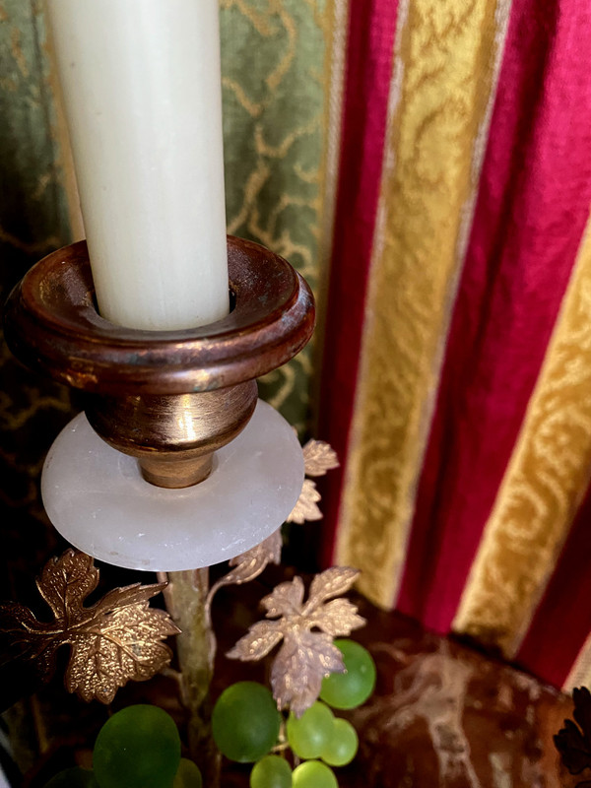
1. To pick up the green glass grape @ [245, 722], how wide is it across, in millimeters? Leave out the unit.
18
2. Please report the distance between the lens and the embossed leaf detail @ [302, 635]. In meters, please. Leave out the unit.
0.185
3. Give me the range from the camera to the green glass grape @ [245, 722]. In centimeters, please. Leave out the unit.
18.8
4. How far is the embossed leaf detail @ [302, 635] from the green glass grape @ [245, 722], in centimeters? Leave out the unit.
2.4
